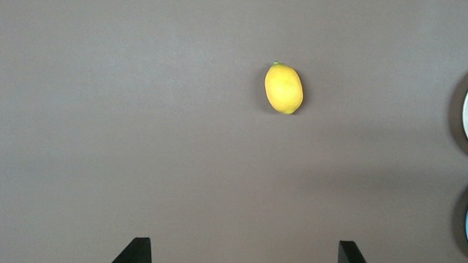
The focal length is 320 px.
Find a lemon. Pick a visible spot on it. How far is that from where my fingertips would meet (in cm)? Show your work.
Where the fingertips would meet: pixel (245, 256), depth ≈ 16.4 cm
Lemon: pixel (283, 87), depth ≈ 53.0 cm
Ahead = object depth - fingertip depth = 53.0 - 16.4 = 36.6 cm
Right of the fingertips ≈ 4.1 cm
Down from the fingertips ≈ -14.3 cm
Total distance = sqrt(ahead^2 + right^2 + down^2) = sqrt(36.6^2 + 4.1^2 + (-14.3)^2) = 39.5 cm
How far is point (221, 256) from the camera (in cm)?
63.3
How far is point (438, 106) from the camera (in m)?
0.584
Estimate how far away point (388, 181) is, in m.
0.605
